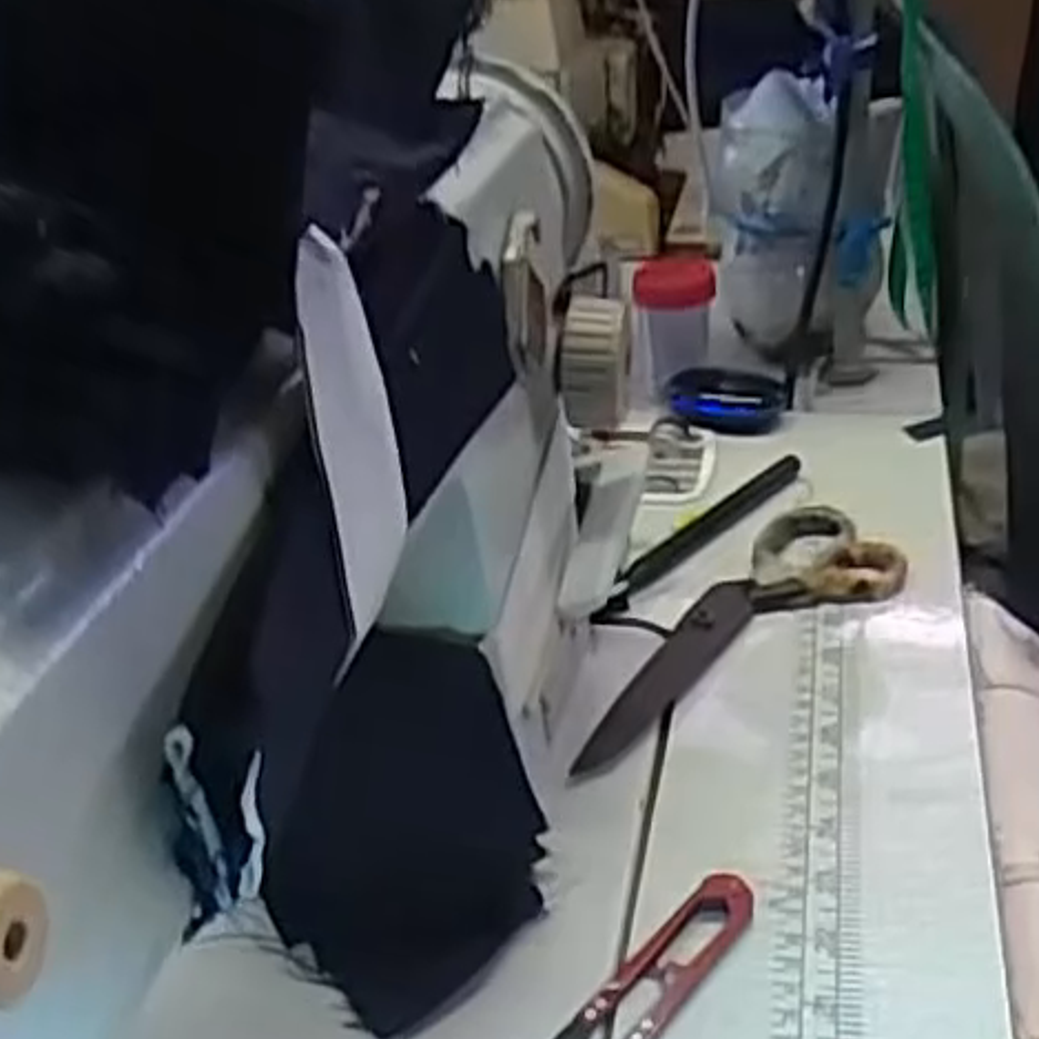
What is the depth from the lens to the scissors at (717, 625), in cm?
53.1
